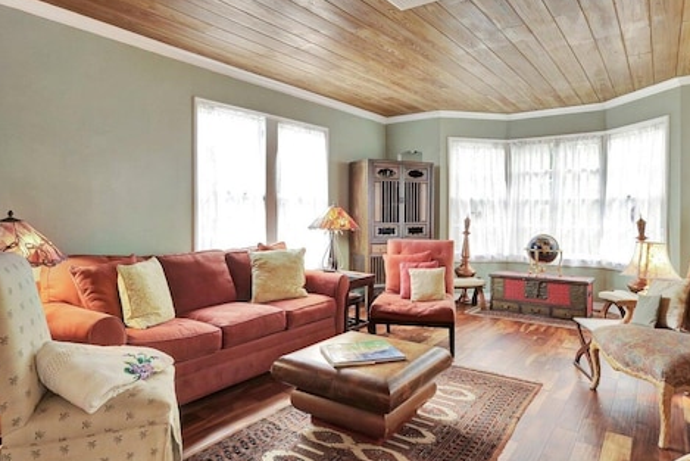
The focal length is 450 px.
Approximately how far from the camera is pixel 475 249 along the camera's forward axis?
248 inches

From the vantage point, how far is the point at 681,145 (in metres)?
4.54

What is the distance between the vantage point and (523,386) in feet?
10.4

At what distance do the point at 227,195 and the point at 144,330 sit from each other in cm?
178

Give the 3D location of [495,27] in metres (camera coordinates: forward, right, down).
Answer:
(3.19, 1.09, -1.47)

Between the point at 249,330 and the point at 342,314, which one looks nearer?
the point at 249,330

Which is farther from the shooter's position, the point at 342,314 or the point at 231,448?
the point at 342,314

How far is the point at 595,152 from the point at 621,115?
52 centimetres

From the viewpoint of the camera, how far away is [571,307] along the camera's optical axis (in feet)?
16.7

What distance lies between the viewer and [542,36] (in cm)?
337

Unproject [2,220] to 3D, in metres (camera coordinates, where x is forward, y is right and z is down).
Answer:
(2.77, -2.07, -0.07)

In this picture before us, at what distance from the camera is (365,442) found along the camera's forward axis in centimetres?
244

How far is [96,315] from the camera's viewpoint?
2.51 m

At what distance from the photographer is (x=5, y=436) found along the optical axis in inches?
65.5

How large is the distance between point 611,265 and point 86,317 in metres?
5.52

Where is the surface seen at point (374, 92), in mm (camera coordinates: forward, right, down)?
(5095, 337, -1584)

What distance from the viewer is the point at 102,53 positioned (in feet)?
11.0

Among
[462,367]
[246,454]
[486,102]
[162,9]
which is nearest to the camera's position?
[246,454]

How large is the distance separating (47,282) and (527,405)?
10.4 ft

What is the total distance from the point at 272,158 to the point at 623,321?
3.45 metres

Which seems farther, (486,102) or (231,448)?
(486,102)

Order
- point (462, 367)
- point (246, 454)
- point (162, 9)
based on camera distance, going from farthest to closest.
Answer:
point (462, 367) > point (162, 9) > point (246, 454)

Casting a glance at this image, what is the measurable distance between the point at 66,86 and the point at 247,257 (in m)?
1.84
